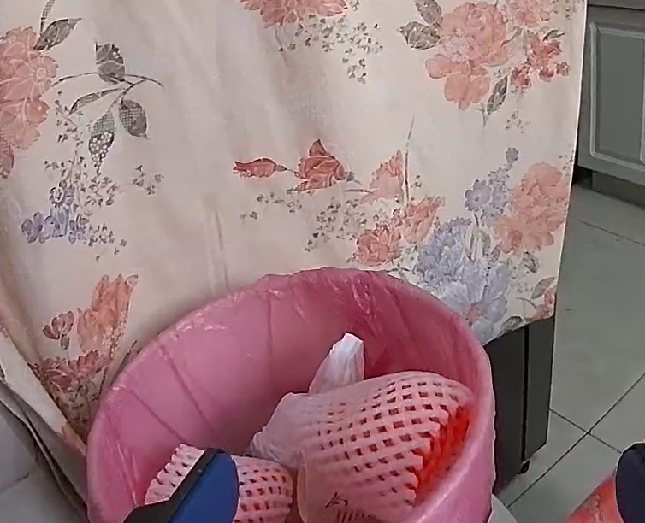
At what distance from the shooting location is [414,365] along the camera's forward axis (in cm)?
35.9

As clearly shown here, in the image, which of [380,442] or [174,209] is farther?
[174,209]

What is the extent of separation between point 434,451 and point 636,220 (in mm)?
1767

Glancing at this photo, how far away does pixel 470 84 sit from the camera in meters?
0.50

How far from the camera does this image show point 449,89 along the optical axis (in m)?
0.49

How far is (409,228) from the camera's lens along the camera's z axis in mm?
506

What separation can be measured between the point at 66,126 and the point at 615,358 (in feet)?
4.06

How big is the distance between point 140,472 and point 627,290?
4.694 ft

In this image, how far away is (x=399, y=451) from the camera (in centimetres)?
24.3

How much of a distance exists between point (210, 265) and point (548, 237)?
43.6 cm

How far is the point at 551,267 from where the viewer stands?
0.66 m

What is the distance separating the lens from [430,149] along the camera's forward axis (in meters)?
0.50

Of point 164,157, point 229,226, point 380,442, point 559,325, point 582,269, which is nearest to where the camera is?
point 380,442

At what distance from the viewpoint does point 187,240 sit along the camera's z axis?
415 mm

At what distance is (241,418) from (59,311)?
6.59 inches

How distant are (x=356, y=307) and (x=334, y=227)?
0.12 m

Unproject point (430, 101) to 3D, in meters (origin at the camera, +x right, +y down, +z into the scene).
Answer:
(0.098, -0.154, 0.480)

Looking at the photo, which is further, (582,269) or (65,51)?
(582,269)

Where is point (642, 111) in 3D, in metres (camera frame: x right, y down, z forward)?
(1.066, -0.553, 1.527)

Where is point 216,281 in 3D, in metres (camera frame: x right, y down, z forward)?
(-0.089, 0.016, 0.439)

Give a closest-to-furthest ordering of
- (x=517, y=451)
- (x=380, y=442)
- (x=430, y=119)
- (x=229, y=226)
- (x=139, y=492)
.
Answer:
(x=380, y=442)
(x=139, y=492)
(x=229, y=226)
(x=430, y=119)
(x=517, y=451)

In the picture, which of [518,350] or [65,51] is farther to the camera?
[518,350]

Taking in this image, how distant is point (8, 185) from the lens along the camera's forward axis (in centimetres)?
29.6
